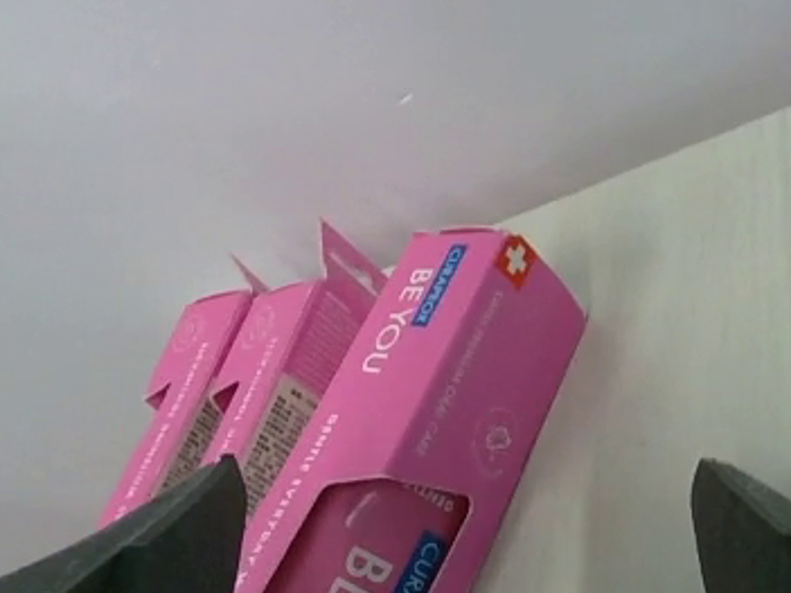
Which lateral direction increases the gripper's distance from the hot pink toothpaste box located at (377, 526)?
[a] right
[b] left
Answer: a
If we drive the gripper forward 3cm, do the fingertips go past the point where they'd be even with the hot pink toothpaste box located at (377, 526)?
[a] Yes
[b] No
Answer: a
